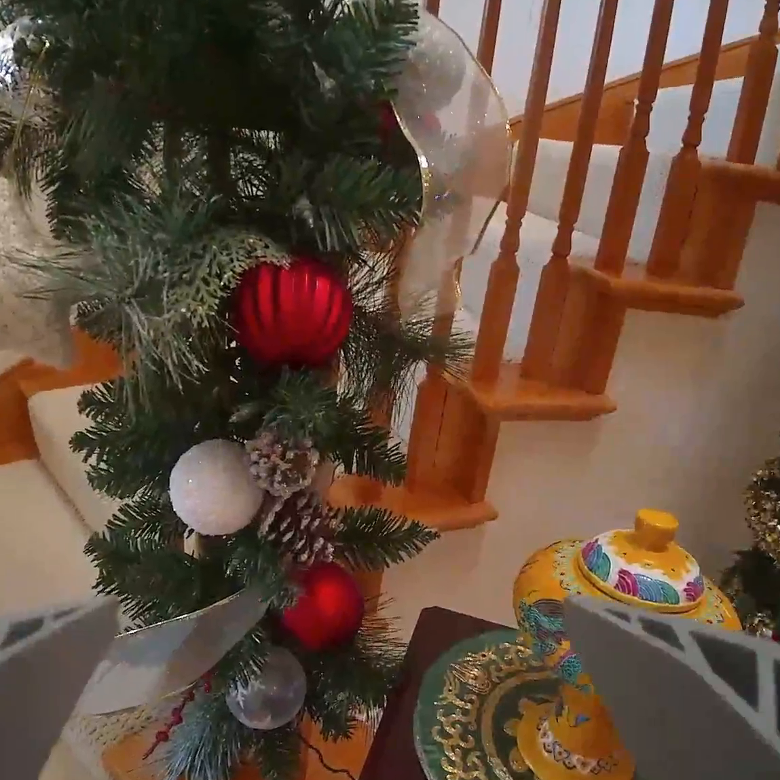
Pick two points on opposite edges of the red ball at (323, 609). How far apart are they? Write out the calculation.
Physical span ≈ 7.5 cm
Edges: (305, 650), (344, 567)
Span in the image = √((344 − 305)² + (650 − 567)²) = 92 px
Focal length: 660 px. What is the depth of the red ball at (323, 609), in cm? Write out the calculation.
Depth = focal length × physical span / span in the image = 660 × 7.5 / 92 = 53.8 cm
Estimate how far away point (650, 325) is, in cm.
100.5
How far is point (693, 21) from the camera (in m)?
0.88
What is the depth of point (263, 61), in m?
0.39
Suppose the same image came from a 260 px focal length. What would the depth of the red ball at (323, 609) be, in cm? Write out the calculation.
Depth = focal length × physical span / span in the image = 260 × 7.5 / 92 = 21.2 cm
